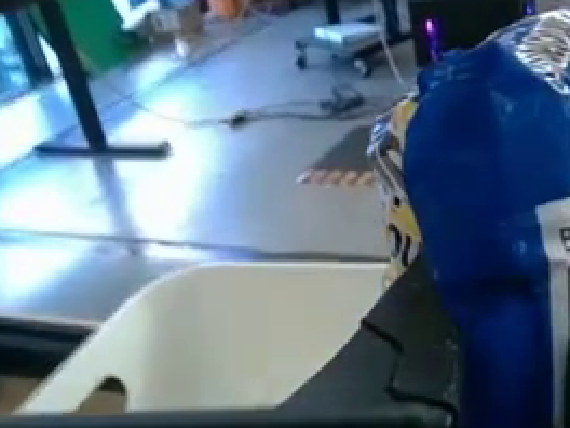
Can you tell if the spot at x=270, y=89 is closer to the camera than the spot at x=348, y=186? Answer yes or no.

No.

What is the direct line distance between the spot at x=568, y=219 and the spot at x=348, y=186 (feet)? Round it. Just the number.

8

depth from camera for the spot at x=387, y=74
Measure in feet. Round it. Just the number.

11

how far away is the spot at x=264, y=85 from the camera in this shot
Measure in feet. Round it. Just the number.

12

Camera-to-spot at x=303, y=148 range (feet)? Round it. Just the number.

9

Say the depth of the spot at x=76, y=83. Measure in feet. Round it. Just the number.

10

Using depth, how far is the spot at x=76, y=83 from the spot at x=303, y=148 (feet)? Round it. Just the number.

3

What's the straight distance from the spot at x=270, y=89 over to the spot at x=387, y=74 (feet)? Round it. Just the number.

2

